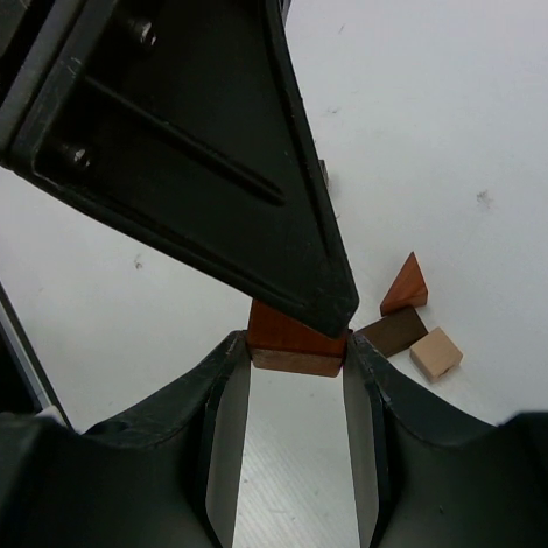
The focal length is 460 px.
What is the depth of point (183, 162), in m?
0.10
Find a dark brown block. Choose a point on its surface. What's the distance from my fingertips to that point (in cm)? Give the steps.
Where the fingertips would meet: pixel (295, 342), depth ≈ 14.9 cm
Dark brown block: pixel (397, 331), depth ≈ 38.7 cm
Forward = object depth - fingertip depth = 38.7 - 14.9 = 23.8 cm
Right of the fingertips ≈ 8.5 cm
Down from the fingertips ≈ 2.4 cm
Straight-line distance = √(forward² + right² + down²) = √(23.8² + 8.5² + 2.4²) = 25.4 cm
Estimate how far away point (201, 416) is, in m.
0.08
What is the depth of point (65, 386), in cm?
44.8
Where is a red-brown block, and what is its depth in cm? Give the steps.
Location: (409, 292)
Opposite edges: (394, 282), (426, 300)
Apparent size = √((426 - 394)² + (300 - 282)²) = 37 px
True size ≈ 3.1 cm
Distance = focal length · true size / apparent size = 460 · 3.1 / 37 = 38.5 cm
